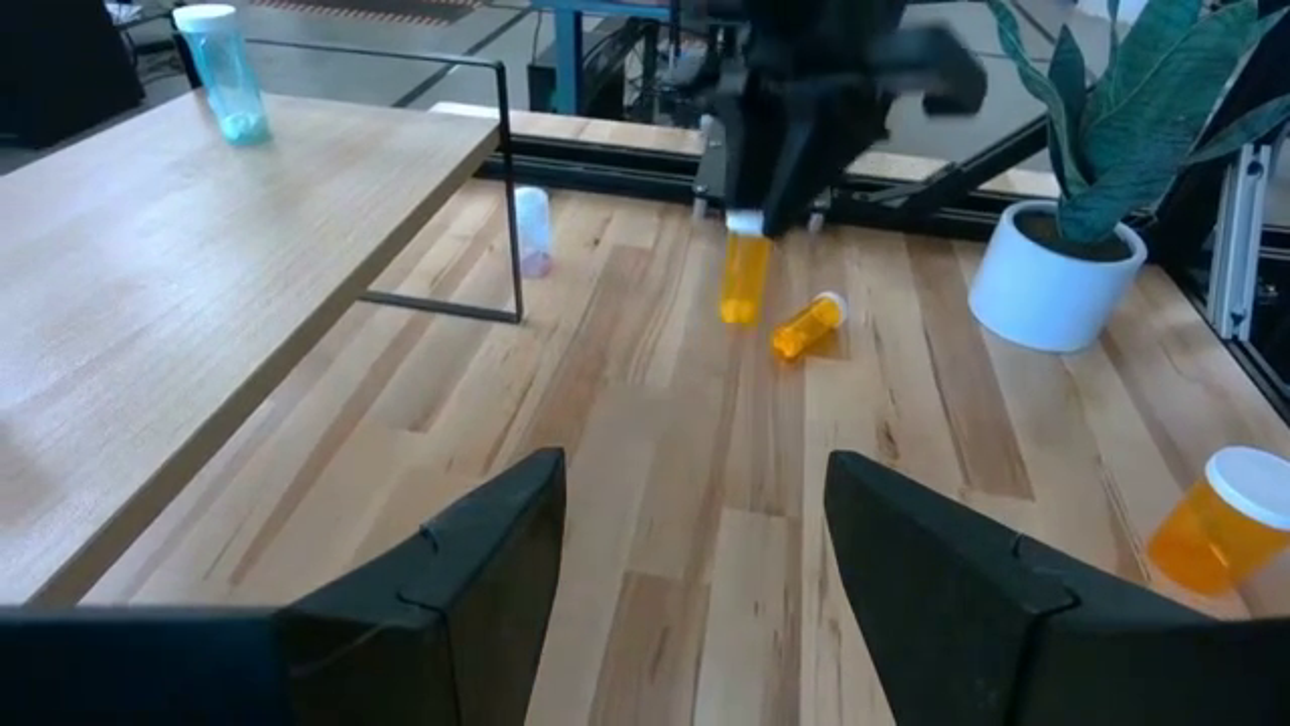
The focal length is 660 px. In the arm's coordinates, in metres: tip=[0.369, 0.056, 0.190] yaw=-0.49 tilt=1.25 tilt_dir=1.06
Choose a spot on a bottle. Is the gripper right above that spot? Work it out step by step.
Bottle: pixel (821, 319)
Going straight down, the gripper lands: below the picture
Error right in the picture ≈ 0.121 m
Error up in the picture ≈ 0.317 m
Picture right, in the arm's axes = (cos(yaw), sin(yaw)) = (cos(-0.49), sin(-0.49)) = (0.882, -0.471)
Picture up, in the arm's axes = (-sin(yaw), cos(yaw)) = (0.471, 0.882)
Move = error right × picture right + error up × picture up = 0.121 × (0.882, -0.471) + 0.317 × (0.471, 0.882) = (0.256, 0.223) m
Target = tip + move = (0.369, 0.056) + (0.256, 0.223) = (0.625, 0.279) m
Distance to move = √(0.256² + 0.223²) = 0.340 m
Lined up (within 0.02 m)? 0.340 ≥ 0.02, so no
